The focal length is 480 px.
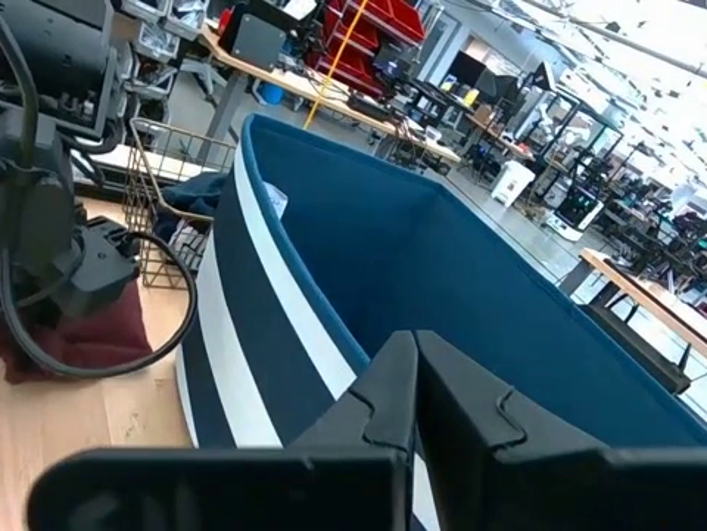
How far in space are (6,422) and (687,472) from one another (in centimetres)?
45.2

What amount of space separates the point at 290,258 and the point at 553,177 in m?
6.028

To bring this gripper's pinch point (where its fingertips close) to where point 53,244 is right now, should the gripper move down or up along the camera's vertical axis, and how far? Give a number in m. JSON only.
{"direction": "up", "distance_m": 0.032}

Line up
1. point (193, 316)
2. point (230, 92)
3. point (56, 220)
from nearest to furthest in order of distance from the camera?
point (56, 220) < point (193, 316) < point (230, 92)

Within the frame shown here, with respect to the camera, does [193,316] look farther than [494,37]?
No

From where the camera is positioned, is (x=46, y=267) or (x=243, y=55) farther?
(x=243, y=55)

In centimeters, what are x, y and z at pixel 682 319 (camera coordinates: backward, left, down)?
(-221.4, -157.8, 25.8)

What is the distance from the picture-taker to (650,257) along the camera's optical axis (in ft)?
8.753

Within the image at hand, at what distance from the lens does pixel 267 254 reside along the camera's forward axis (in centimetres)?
27.6

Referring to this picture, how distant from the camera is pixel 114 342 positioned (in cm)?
45.8

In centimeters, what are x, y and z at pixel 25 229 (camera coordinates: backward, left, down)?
(-28.3, 19.4, -2.1)

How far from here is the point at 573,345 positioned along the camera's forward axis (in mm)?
430

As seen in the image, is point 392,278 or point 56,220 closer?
point 56,220

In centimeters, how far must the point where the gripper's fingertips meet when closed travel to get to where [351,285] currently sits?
43.4

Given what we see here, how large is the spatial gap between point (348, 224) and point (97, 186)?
0.370 m

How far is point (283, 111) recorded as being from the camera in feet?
12.958

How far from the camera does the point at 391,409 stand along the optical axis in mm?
67

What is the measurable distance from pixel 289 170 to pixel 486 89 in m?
5.569

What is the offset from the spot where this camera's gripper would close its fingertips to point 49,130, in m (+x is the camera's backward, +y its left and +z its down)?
(-0.179, 0.197, -0.100)

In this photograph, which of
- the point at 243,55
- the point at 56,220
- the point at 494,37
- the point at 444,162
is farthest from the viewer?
the point at 494,37

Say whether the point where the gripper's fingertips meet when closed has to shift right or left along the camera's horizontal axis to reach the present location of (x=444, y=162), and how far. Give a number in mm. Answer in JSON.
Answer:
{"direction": "right", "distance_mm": 630}

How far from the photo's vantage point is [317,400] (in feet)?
0.751

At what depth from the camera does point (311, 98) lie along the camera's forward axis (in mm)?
2390

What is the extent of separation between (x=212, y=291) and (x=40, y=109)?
16.5 cm

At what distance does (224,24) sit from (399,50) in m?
3.076

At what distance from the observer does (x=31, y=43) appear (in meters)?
0.290

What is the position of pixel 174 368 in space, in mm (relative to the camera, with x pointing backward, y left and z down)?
(-486, 182, 104)
